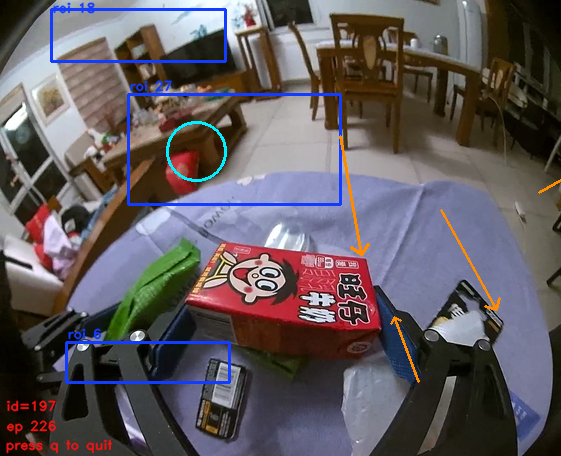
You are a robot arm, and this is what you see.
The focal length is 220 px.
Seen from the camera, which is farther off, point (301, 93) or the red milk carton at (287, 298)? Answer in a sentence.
Point (301, 93) is further away.
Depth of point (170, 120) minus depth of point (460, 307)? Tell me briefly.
Around 4ft, I think.
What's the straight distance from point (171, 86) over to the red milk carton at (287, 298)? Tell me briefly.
Roughly 13ft in a straight line.
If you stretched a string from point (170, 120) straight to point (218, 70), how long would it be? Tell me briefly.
Close to 6ft.
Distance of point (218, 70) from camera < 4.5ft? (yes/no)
No
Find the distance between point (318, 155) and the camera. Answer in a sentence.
Its depth is about 5ft.
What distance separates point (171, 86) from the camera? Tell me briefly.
Looks like 8ft.
